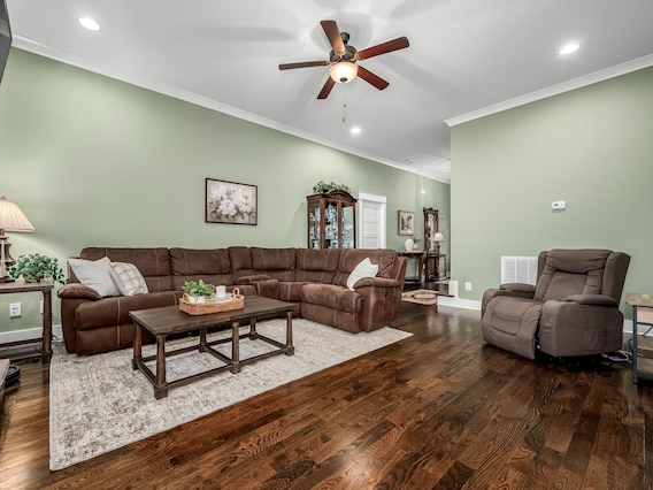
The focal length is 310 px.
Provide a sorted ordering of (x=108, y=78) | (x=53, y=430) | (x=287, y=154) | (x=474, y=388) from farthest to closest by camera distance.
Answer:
(x=287, y=154)
(x=108, y=78)
(x=474, y=388)
(x=53, y=430)

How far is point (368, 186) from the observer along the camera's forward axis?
682 cm

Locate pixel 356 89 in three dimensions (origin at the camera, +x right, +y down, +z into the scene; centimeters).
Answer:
(38, -198, 395)

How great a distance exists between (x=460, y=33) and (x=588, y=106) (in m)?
2.11

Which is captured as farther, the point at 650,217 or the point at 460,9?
the point at 650,217

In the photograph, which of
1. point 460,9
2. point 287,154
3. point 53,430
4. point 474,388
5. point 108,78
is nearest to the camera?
point 53,430

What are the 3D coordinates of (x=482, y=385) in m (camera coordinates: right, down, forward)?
(1.10, 1.00, 2.24)

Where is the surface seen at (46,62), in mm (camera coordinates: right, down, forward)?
(-2872, -1865, 3026)

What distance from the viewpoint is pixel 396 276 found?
12.6 feet

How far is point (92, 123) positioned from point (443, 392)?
4.29m

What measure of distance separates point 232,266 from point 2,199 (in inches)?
91.1

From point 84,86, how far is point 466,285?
5617 millimetres

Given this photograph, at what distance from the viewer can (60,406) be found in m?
1.80

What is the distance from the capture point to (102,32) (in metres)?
2.82

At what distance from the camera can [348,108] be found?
454 cm

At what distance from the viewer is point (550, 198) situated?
13.6ft

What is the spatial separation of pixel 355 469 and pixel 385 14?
326 cm

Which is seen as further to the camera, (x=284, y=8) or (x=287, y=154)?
(x=287, y=154)

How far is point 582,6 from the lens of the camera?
8.75ft

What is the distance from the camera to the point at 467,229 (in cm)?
493

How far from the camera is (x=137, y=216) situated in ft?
12.0

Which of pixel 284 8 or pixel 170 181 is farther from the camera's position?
pixel 170 181

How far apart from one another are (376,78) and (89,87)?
3.12m
